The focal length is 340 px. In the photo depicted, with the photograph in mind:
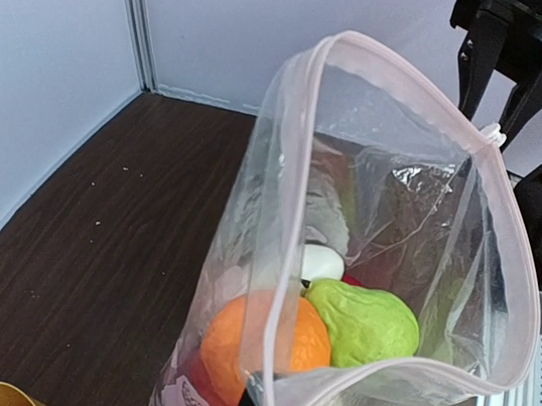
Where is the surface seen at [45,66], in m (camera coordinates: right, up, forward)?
(-0.375, 0.231, 0.451)

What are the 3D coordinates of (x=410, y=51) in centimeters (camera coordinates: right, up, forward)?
(22.8, 24.7, 48.5)

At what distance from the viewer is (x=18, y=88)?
1.359ft

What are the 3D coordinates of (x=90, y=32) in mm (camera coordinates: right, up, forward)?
(-333, 318, 514)

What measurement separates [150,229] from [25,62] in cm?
34.5

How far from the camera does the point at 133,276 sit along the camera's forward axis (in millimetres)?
389

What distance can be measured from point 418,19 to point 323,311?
47.2cm

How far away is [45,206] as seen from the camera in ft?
1.491

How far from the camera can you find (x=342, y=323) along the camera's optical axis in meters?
0.201

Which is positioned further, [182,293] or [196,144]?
[196,144]

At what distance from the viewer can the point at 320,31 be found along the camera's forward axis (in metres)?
0.521

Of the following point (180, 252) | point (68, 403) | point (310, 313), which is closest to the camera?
point (310, 313)

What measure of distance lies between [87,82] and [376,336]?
24.96 inches

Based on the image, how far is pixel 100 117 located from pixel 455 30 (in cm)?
67.0

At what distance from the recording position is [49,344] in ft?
1.039

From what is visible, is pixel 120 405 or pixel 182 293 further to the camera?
pixel 182 293

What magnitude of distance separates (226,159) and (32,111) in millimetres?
346

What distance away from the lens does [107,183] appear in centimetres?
49.2

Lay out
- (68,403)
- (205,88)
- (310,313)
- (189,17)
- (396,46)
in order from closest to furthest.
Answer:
(310,313)
(68,403)
(396,46)
(189,17)
(205,88)

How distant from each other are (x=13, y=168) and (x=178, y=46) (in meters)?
0.401

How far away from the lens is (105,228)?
0.436m

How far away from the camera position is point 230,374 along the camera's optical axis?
0.162m

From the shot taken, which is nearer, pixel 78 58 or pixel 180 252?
pixel 180 252
